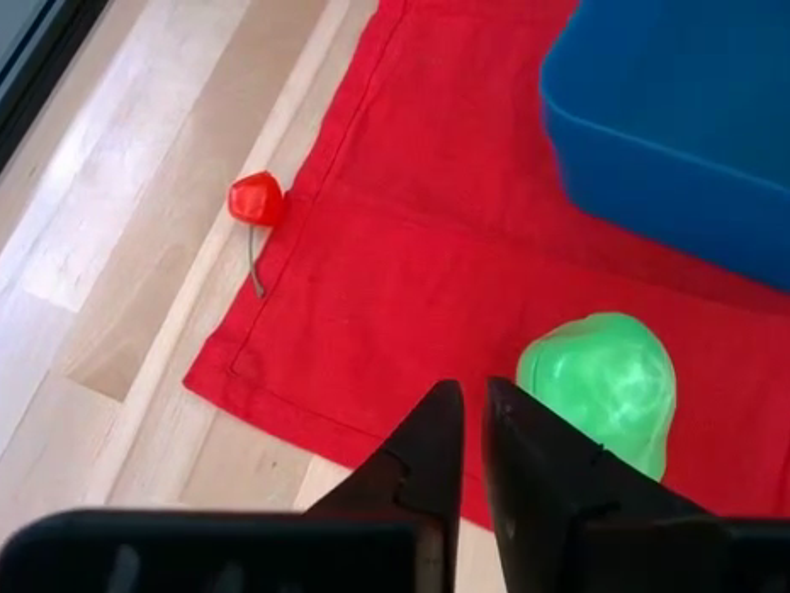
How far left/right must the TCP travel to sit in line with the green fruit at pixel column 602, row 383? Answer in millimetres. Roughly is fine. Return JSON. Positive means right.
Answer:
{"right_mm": 47}
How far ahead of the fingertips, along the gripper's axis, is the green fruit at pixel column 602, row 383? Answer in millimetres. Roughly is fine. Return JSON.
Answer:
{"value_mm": 49}
